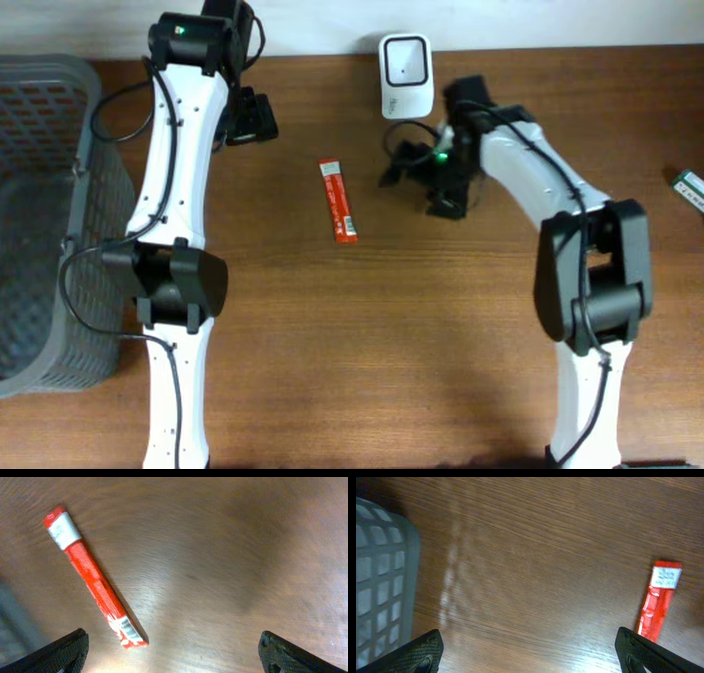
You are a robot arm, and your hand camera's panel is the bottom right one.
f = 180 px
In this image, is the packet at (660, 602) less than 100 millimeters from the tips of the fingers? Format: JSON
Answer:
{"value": false}
